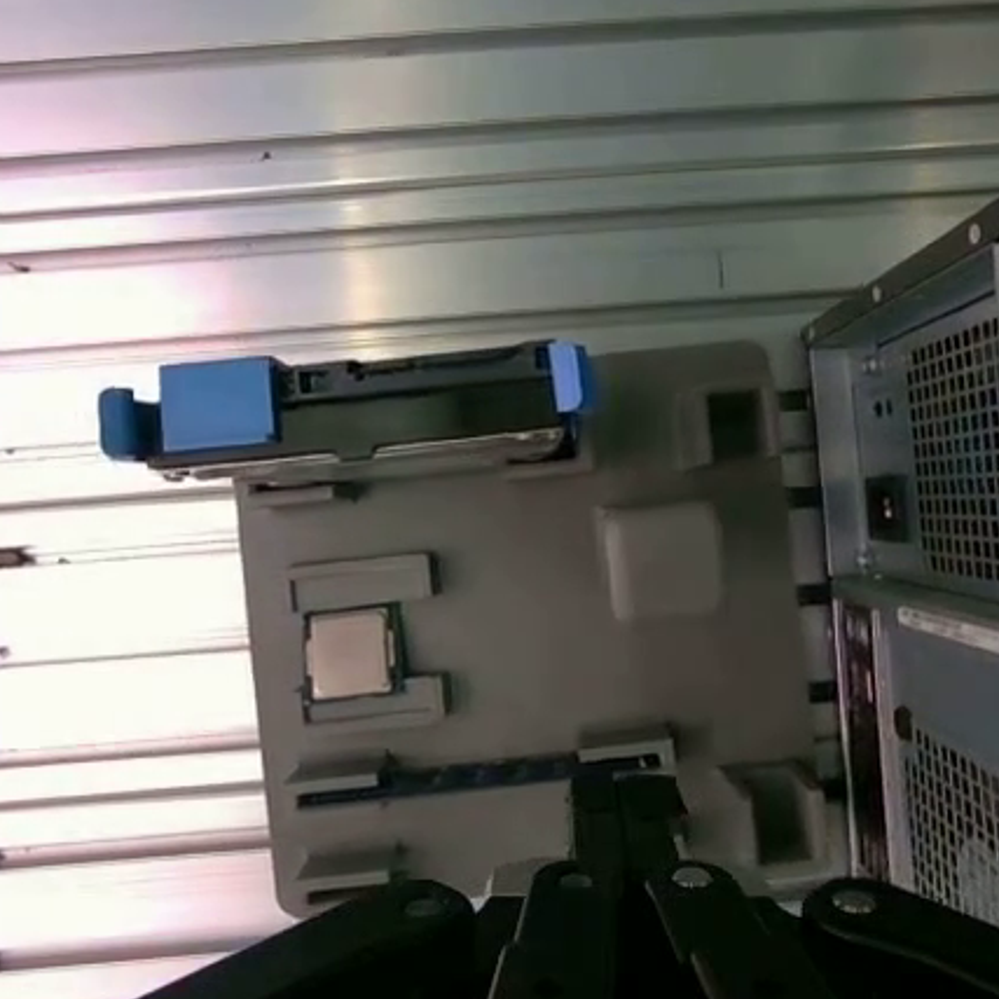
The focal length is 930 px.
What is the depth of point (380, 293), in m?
0.381
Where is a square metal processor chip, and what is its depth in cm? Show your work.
Position in the image: (347, 646)
Edge pixels: (305, 658), (393, 651)
Size in pixels = sqrt((393 - 305)^2 + (658 - 651)^2) = 88 px
Real size: about 3.4 cm
Distance = focal length * real size / size in pixels = 930 * 3.4 / 88 = 35.9 cm
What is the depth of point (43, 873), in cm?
36.8
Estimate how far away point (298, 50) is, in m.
0.386
